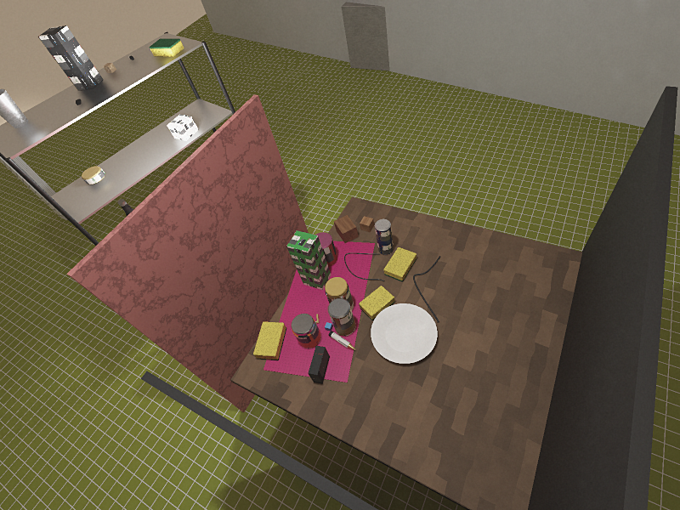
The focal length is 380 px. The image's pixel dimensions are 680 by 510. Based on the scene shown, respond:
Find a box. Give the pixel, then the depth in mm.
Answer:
(309, 259), 1164 mm

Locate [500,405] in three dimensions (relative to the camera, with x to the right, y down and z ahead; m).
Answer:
(0.410, 0.386, 0.982)

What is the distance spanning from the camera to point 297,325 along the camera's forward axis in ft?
3.65

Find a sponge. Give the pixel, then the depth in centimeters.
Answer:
(400, 264), 126.7 centimeters

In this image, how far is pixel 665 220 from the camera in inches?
23.68

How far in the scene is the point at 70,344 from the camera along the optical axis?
7.688 feet

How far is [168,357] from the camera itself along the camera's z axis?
7.105ft

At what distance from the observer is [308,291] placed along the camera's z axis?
51.20 inches

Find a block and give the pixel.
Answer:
(346,229)

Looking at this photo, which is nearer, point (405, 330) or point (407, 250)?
point (405, 330)

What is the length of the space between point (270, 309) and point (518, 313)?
112.5cm

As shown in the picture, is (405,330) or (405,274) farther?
(405,274)

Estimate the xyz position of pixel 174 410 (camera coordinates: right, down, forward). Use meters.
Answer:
(-0.847, 0.794, 1.968)

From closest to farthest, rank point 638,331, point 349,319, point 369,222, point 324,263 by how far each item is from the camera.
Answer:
point 638,331
point 349,319
point 324,263
point 369,222

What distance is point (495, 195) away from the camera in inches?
97.53

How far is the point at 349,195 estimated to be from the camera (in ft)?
8.92

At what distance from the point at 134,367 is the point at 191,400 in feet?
5.33

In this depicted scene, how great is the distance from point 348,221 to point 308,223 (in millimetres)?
1256

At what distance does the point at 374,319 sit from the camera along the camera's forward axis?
1.19m

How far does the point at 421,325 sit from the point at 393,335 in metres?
0.09

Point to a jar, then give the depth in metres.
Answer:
(306,331), 1.099 metres
